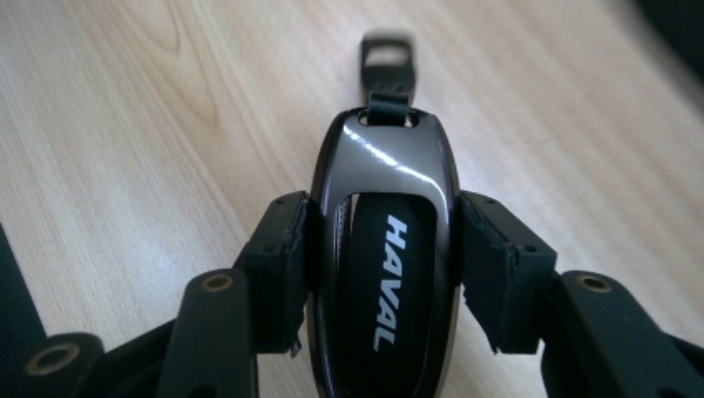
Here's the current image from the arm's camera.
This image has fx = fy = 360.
Measure how far the point at [264, 360] and the glossy black car key fob at [391, 166] are from each other. 9.0 cm
Estimate depth: the glossy black car key fob at [391, 166]. 8.9 cm
Can you tell me which is farther away, the point at [264, 360] or the point at [417, 294]? The point at [264, 360]
Quick sanity check: the point at [628, 284] more than 24 cm out from the camera? True or false? False
Give me the direct distance from the point at [591, 214] to the point at [419, 92]. 7.9 cm
In this picture, how far from the camera is the point at [183, 199]? 14.5 cm
